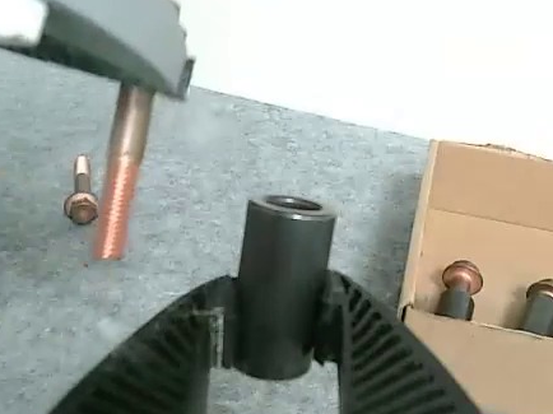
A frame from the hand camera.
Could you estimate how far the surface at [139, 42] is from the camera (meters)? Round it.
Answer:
0.12 m
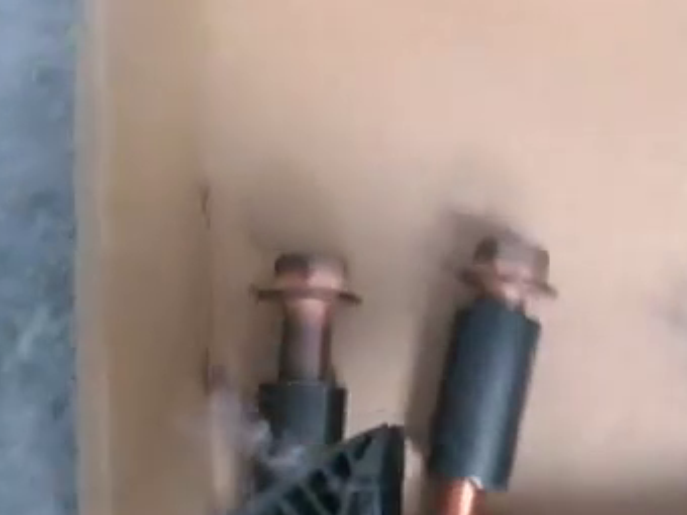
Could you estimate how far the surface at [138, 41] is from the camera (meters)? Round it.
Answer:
0.17 m
